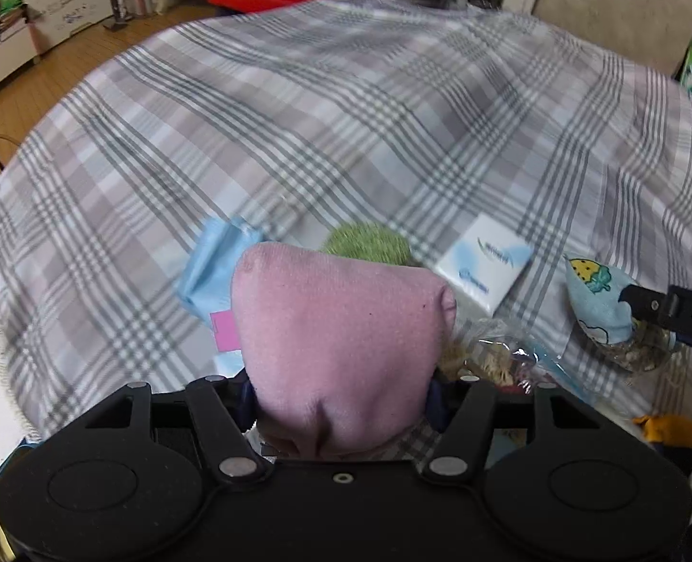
If I'm looking through this camera, how far away is the point at (298, 125)? Roughly is fine. -> roughly 29 centimeters
The point at (455, 451) vs the point at (79, 206): is the first one nearer the camera? -> yep
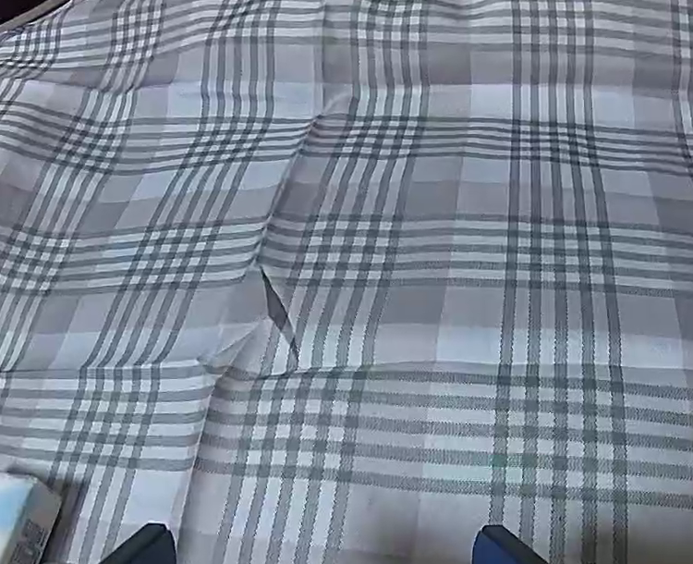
If I'm looking through this camera, how far away is the point at (84, 49)? Roughly is fine. -> roughly 46 centimeters
The point at (527, 413) vs the point at (349, 244): is the first one nearer the camera? -> yep
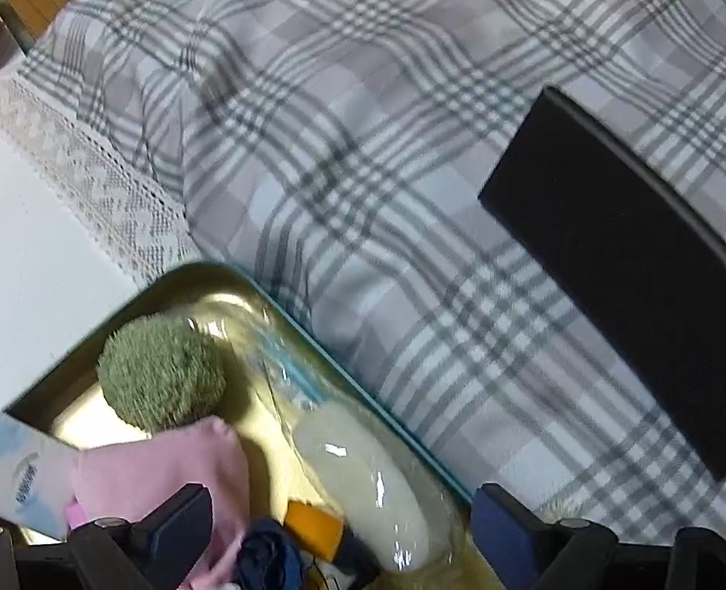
If I'm looking through this camera, how far away is the point at (254, 294)? Roughly is fine. -> roughly 29 centimeters
The point at (253, 529) vs the point at (268, 515): is the first one nearer the camera? -> yep
